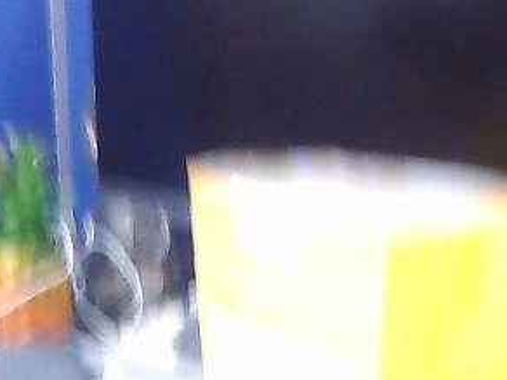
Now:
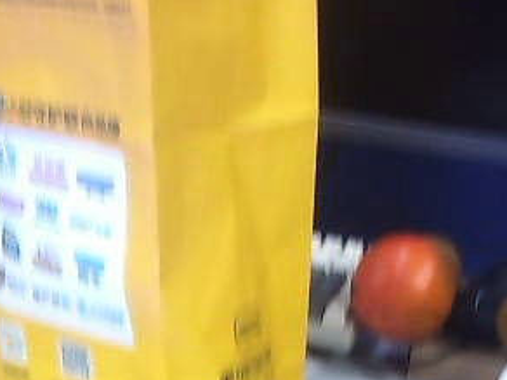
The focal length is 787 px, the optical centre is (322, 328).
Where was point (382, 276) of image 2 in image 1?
out of view
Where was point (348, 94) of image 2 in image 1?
out of view
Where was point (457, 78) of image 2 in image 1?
out of view
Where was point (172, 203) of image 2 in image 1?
out of view
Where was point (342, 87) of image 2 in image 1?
out of view
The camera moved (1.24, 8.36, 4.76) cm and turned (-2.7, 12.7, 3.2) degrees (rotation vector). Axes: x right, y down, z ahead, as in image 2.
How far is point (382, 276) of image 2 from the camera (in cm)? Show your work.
In image 1: out of view, so can't triangulate
Depth by eye ≈ 56.6 cm
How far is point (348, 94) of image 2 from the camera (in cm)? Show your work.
In image 1: out of view, so can't triangulate
Depth by eye ≈ 56.8 cm
